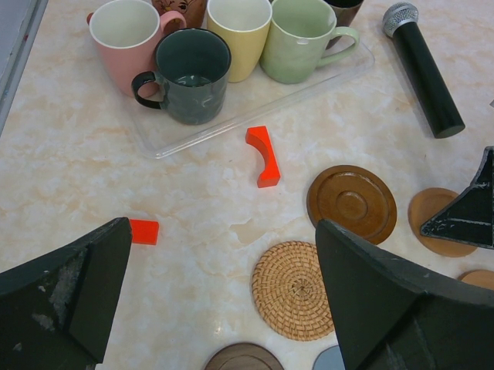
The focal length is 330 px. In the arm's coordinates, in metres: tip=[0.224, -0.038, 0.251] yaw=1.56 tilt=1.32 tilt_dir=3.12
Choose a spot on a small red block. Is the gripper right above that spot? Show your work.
Small red block: pixel (143, 232)
Where the gripper would land: (209, 298)
Gap right in the image ≈ -0.077 m
Gap up in the image ≈ 0.069 m
Image right, in the arm's axes = (cos(yaw), sin(yaw)) = (cos(1.56), sin(1.56)) = (0.011, 1.000)
Image up, in the arm's axes = (-sin(yaw), cos(yaw)) = (-1.000, 0.011)
Move = gap right × image right + gap up × image up = -0.077 × (0.011, 1.000) + 0.069 × (-1.000, 0.011) = (-0.070, -0.076) m
Target = tip + move = (0.224, -0.038) + (-0.070, -0.076) = (0.154, -0.114) m
Length of the move = √((-0.070)² + (-0.076)²) = 0.103 m
Lined up (within 0.02 m)? 0.103 ≥ 0.02, so no
